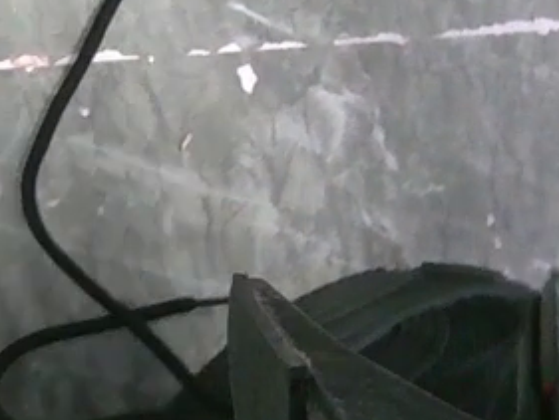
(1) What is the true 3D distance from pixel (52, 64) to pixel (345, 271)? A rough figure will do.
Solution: roughly 0.13 meters
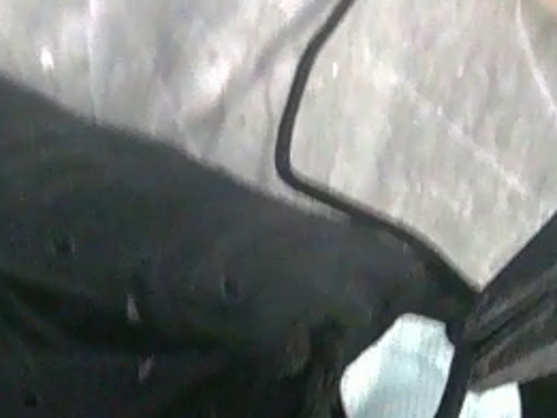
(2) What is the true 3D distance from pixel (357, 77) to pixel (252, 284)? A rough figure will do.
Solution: roughly 0.16 meters
